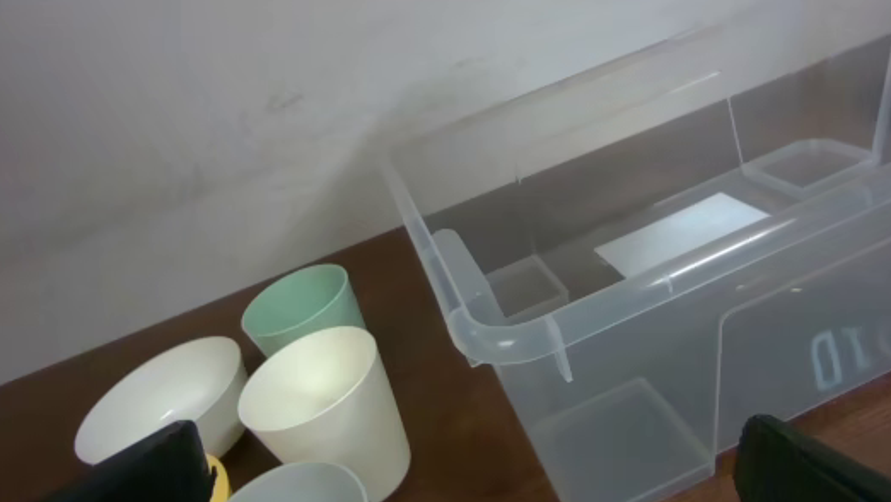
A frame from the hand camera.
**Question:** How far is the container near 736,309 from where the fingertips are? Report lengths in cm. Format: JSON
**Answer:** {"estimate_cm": 15.7}

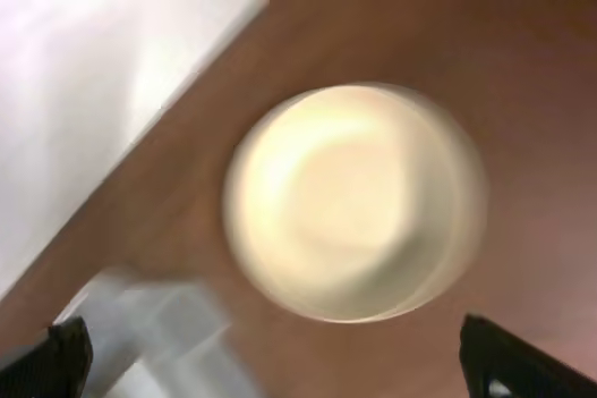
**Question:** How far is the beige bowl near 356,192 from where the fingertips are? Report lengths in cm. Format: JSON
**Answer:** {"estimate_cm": 27.6}

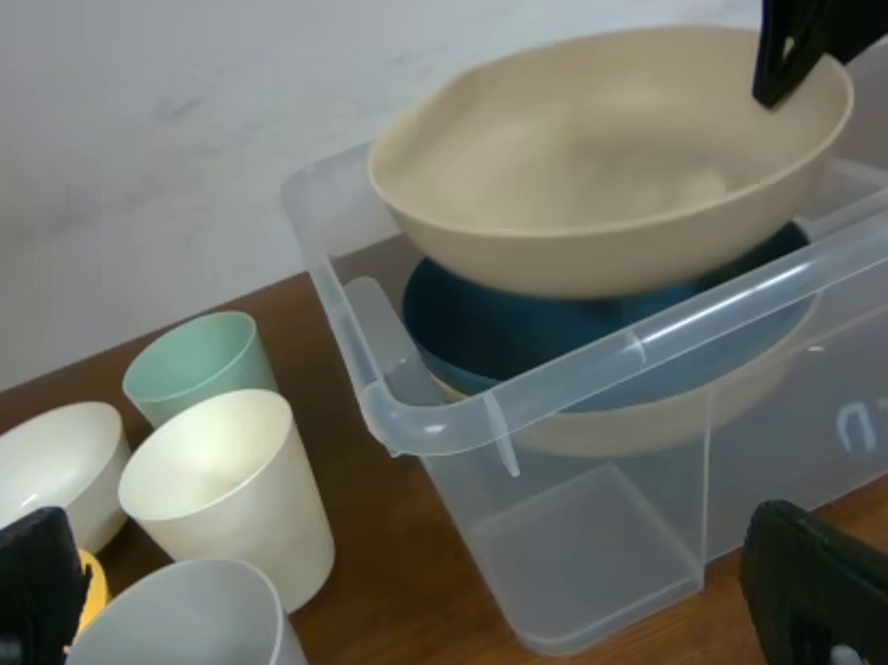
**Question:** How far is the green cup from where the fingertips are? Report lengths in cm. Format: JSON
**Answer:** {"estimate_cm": 32.5}

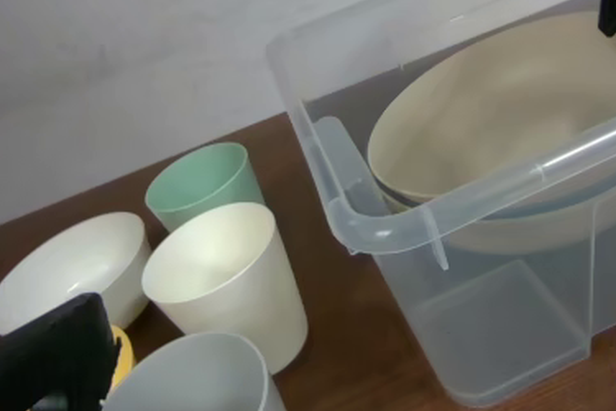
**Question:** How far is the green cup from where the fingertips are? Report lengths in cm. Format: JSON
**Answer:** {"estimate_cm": 32.9}

